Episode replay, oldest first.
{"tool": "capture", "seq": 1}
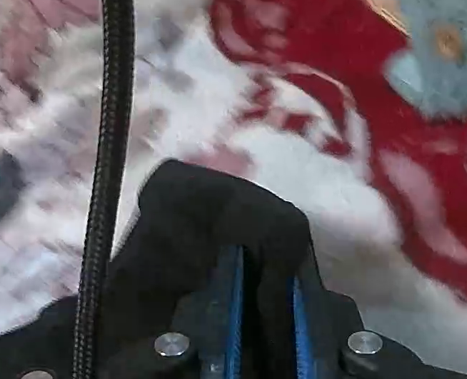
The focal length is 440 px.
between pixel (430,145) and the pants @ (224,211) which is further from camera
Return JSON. {"answer": "pixel (430,145)"}
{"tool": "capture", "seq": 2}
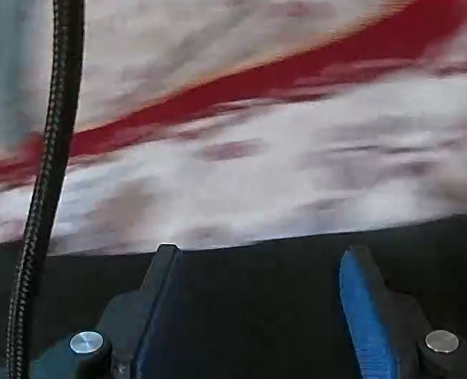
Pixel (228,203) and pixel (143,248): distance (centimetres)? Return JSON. {"answer_cm": 7.2}
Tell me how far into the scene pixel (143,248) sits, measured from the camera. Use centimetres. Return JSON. {"answer_cm": 32.3}
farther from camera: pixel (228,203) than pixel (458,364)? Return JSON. {"answer": true}
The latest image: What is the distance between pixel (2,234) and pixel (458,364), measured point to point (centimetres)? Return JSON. {"answer_cm": 53.7}
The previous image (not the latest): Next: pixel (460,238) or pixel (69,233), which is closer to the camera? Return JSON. {"answer": "pixel (460,238)"}
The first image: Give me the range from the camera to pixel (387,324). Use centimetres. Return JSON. {"answer_cm": 15.9}
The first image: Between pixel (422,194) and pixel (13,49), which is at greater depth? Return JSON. {"answer": "pixel (13,49)"}
